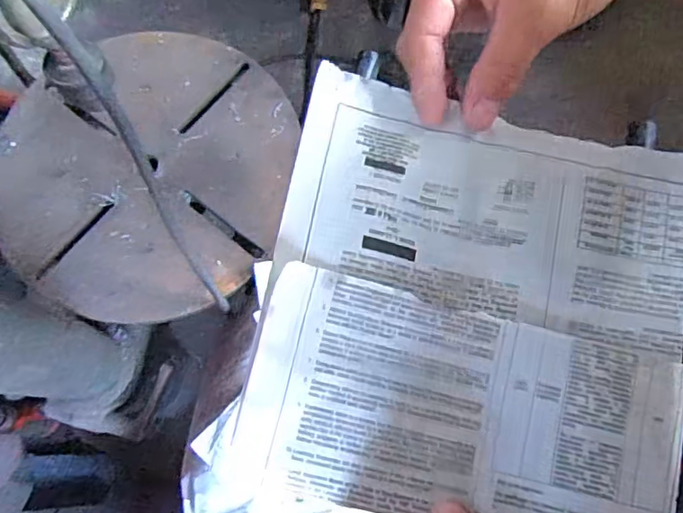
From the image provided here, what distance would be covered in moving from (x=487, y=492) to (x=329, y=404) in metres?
0.074

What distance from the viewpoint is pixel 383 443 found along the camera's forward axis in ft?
0.771

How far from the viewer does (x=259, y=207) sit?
2.441ft

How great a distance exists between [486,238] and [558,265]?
3.4cm

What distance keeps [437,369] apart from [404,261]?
0.047 metres

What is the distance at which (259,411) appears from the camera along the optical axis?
0.229 metres

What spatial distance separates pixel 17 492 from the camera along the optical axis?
3.671 feet

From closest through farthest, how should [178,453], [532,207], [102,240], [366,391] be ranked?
1. [366,391]
2. [532,207]
3. [102,240]
4. [178,453]

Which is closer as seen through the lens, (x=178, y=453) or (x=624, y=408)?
(x=624, y=408)

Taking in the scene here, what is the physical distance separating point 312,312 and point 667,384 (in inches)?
6.03

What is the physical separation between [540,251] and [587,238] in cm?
2.2

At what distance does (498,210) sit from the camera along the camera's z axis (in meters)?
0.262

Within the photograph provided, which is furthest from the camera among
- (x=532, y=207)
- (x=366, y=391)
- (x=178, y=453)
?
(x=178, y=453)

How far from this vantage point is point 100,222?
0.730 m

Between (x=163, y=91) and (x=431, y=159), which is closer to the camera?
(x=431, y=159)

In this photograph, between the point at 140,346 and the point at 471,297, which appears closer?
the point at 471,297

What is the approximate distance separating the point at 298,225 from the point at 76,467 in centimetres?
109.4

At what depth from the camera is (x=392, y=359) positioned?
0.791 ft

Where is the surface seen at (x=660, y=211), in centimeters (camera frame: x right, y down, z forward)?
(14.6, -2.0, 26.6)

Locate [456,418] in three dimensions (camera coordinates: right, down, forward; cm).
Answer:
(4.7, 6.6, 24.1)

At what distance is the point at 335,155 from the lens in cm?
25.2

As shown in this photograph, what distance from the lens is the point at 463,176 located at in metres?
0.262

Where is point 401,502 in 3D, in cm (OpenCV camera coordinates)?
(2.4, 9.8, 23.3)
